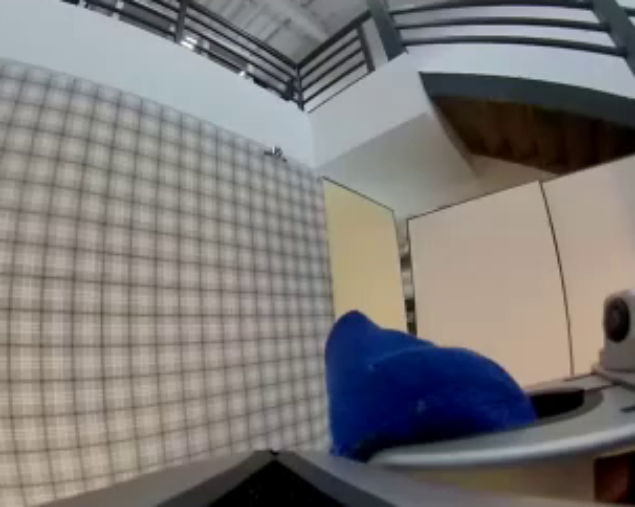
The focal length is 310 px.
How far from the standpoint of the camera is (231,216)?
1.042 meters

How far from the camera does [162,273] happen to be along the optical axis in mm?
806

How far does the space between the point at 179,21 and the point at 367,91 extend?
154.6 cm

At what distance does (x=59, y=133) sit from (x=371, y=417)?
0.986 meters

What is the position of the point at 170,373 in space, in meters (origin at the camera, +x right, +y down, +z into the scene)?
(-0.389, 0.321, 0.745)

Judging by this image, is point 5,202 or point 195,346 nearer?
point 5,202

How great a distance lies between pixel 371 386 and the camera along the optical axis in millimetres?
108

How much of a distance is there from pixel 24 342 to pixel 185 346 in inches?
16.51

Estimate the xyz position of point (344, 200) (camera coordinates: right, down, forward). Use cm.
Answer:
(13.5, -26.1, 157.4)

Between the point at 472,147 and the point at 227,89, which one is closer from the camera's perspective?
the point at 227,89

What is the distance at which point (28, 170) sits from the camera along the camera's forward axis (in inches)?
23.26

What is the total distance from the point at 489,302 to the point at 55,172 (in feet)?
6.399

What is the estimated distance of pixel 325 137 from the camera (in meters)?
2.619

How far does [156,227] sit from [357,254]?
0.966 metres

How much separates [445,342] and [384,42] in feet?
7.542

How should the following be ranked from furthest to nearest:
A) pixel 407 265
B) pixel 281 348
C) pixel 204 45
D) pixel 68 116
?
pixel 204 45 > pixel 407 265 > pixel 281 348 > pixel 68 116

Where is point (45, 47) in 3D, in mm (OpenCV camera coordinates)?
(-1287, -1115, 1120)

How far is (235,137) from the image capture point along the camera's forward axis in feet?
3.769

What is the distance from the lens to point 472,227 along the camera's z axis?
184.2 centimetres

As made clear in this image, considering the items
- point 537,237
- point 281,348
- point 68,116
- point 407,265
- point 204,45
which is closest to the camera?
point 68,116

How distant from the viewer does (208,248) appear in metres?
0.940

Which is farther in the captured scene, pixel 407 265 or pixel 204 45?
pixel 204 45

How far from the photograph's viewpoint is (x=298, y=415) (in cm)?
104.7
